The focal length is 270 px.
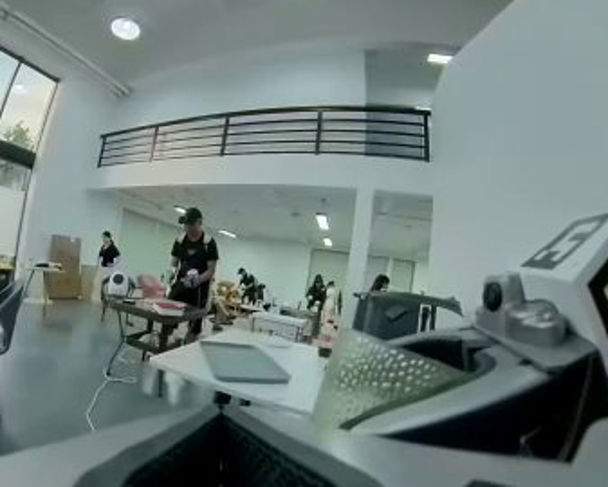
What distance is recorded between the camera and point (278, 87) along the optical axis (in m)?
4.427

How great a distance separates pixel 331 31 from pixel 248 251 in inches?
181.56

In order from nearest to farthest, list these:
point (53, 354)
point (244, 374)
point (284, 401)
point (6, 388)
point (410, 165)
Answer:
point (284, 401), point (244, 374), point (6, 388), point (53, 354), point (410, 165)

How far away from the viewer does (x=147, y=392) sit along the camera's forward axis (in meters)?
1.628

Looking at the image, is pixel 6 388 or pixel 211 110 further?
pixel 211 110

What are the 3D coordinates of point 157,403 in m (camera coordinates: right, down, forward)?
(-0.981, 1.146, 1.535)

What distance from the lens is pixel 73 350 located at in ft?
6.316

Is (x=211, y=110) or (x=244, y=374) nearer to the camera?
(x=244, y=374)

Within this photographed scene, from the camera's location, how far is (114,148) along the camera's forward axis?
475.8 cm

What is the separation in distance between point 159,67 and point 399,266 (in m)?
6.729

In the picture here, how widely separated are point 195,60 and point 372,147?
3732 millimetres

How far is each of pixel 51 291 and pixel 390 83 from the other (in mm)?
7154

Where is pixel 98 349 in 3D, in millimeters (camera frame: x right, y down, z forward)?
(-2104, 1109, 2166)

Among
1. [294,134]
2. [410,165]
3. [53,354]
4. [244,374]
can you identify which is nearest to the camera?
[244,374]

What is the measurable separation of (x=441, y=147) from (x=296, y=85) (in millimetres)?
2489

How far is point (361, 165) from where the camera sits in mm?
3745

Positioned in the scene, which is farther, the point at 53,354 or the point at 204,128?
the point at 204,128

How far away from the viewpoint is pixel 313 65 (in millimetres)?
4427

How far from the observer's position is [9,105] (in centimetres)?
281.3

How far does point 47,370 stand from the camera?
1.401m

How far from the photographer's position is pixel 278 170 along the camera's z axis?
389.2 centimetres

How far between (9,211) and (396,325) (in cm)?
601.0

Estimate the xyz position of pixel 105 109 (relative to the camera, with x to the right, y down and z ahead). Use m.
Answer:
(-4.231, -3.256, 4.823)
